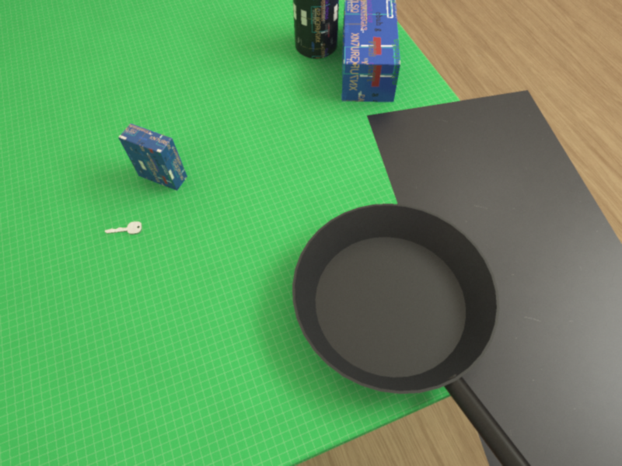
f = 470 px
Input: Now find how far the key near (x=130, y=228) is from the pan near (x=402, y=307).
Output: Approx. 38.0 cm
Input: What's the z-distance of the box near (x=370, y=50) from the camera?
Output: Approx. 72.1 cm
Input: Tell me how far into the scene the key near (x=130, y=228) sits, measured from the camera.
Output: Approx. 65.2 cm
Input: Tell me how far into the scene the pan near (x=402, y=307) sits, measured from the camera.
Output: Approx. 58.7 cm
Input: Quick one: depth of the point at (x=332, y=311)?
Output: Approx. 58.5 cm
Input: More than 95 cm between the camera and the point at (x=394, y=95)?
Output: No
